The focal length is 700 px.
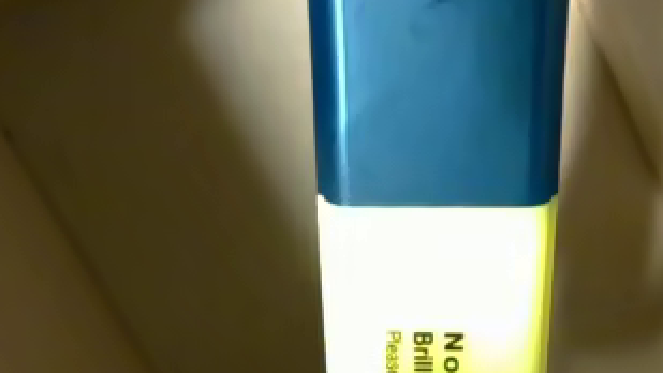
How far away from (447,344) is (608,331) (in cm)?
11.3

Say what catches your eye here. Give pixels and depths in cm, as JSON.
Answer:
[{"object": "blue cap", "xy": [438, 106], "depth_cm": 6.1}]

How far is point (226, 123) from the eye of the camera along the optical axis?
0.164 m

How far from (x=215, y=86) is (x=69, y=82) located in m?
0.031

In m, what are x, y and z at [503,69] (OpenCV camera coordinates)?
(0.015, -0.010, 0.060)

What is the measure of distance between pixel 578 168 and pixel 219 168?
8.3 centimetres

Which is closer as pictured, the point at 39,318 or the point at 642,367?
the point at 39,318

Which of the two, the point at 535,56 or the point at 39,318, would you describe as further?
the point at 39,318

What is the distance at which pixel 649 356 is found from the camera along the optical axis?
16.1 cm

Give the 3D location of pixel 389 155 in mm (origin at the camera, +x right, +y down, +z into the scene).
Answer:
(5, -3, 63)

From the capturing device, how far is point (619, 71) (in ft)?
0.496

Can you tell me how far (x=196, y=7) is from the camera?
0.533 feet

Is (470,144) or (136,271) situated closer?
(470,144)

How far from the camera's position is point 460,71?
0.199ft

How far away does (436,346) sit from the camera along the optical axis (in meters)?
0.066

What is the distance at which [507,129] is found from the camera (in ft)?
0.200

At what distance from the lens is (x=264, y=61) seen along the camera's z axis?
0.163m

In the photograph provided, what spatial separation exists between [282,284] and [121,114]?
52 mm
